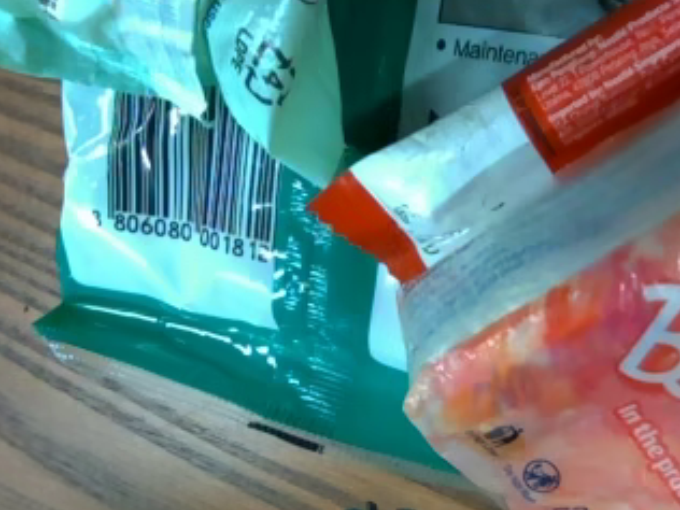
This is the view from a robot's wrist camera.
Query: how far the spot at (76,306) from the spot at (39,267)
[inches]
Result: 1.1
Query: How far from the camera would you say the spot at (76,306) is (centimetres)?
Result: 15.6
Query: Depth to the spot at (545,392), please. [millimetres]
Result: 76
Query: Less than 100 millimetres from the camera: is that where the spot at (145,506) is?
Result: Nope
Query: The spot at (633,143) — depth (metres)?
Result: 0.084
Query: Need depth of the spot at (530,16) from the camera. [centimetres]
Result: 10.3
